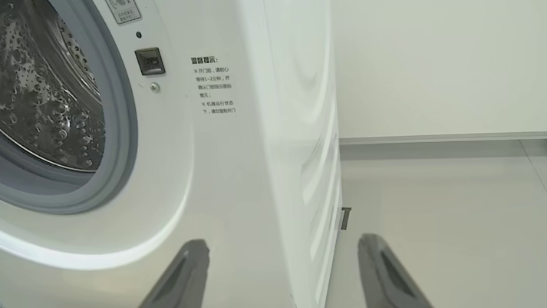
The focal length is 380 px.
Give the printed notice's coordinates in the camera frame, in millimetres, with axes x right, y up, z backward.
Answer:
(-55, 96, -294)
